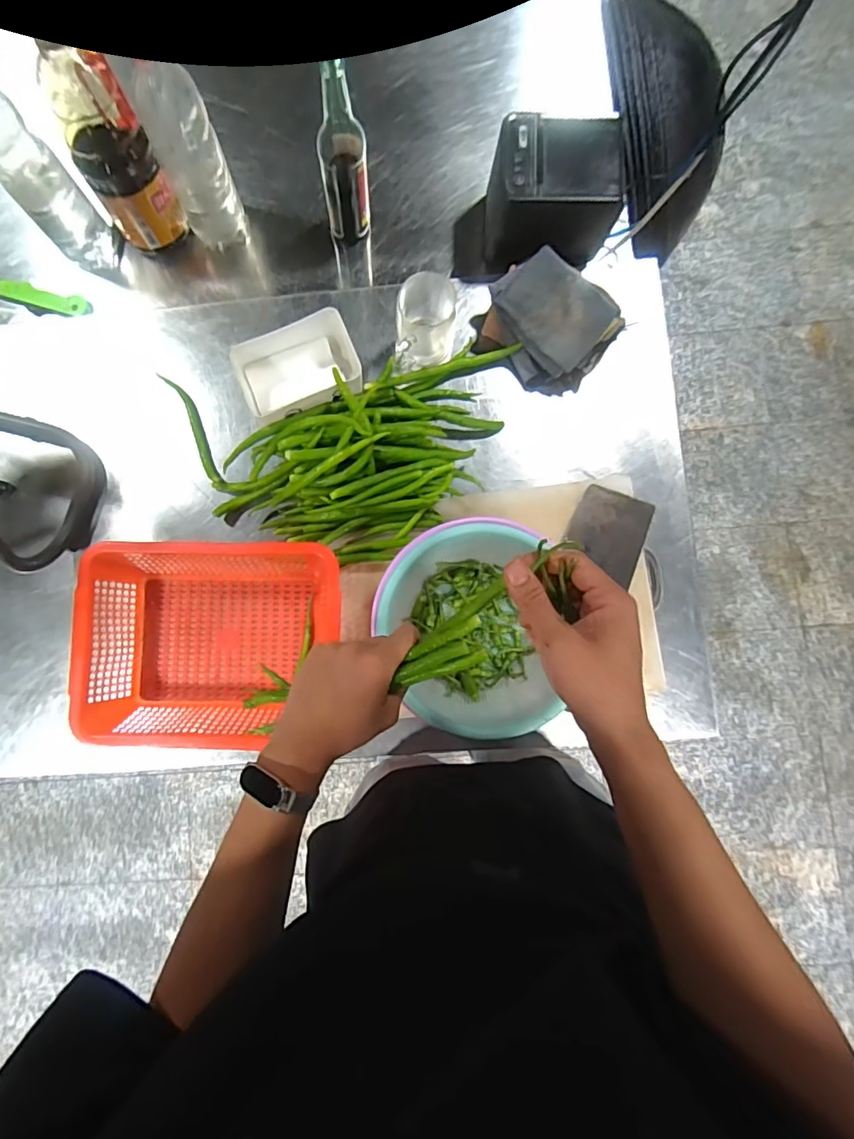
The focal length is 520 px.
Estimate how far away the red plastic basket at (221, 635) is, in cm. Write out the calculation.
Edge pixels: (70, 638), (340, 638)
Physical size ≈ 36.8 cm
Apparent size = 340 − 70 = 270 px
Depth = focal length × physical size / apparent size = 520 × 36.8 / 270 = 70.9 cm
